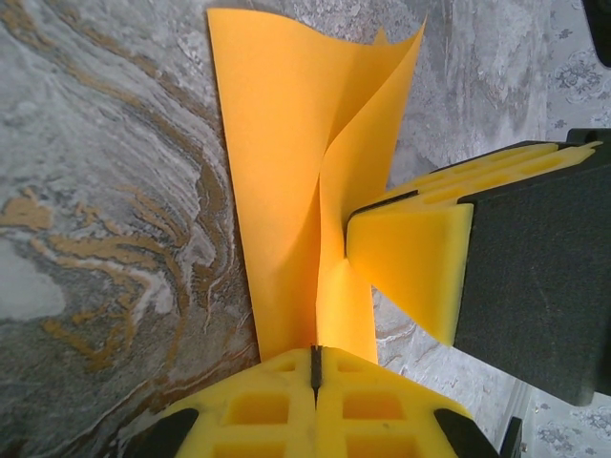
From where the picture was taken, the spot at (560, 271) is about 7.9 centimeters away.
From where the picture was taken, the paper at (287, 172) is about 9.1 centimeters away.
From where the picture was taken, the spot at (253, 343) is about 8.8 centimeters away.
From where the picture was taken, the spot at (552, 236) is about 7.7 centimeters away.
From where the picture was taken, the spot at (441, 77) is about 17.4 centimeters away.
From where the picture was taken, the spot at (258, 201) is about 8.4 centimeters away.
